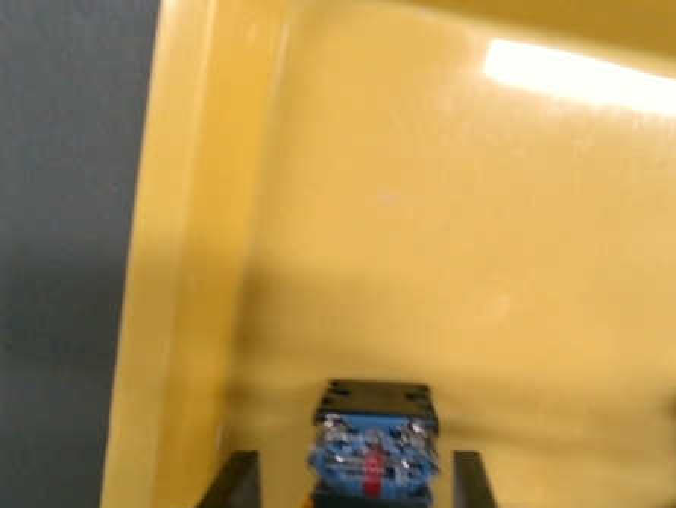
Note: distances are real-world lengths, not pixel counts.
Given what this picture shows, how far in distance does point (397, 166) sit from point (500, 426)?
0.09 m

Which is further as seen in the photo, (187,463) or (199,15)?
(187,463)

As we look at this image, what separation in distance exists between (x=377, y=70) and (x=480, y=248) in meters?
0.06

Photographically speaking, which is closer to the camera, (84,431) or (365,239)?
(365,239)

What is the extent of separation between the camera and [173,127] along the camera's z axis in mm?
157

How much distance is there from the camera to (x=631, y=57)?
170 millimetres

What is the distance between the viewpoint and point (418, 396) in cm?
17.5

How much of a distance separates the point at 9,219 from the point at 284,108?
0.321ft

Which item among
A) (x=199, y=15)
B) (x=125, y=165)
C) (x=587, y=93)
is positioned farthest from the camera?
(x=125, y=165)

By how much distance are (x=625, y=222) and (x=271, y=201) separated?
11.0 cm

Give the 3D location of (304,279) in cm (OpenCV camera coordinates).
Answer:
(-1.0, 0.8, 18.7)

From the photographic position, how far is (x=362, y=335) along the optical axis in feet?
0.62

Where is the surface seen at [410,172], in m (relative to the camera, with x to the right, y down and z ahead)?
(0.023, -0.025, 0.180)

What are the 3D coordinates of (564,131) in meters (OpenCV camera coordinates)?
(0.068, -0.037, 0.174)

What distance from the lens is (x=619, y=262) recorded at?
177 mm

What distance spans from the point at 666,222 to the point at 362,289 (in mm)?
96

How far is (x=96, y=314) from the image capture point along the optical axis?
20.0 cm

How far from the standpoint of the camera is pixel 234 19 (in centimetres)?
15.9

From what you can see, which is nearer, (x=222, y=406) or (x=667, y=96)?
(x=667, y=96)

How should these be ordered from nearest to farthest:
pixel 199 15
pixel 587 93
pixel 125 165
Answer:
pixel 199 15 < pixel 587 93 < pixel 125 165

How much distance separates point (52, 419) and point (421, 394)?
12.8cm

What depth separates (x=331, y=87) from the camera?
179 mm

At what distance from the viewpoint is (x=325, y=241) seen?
0.18 meters
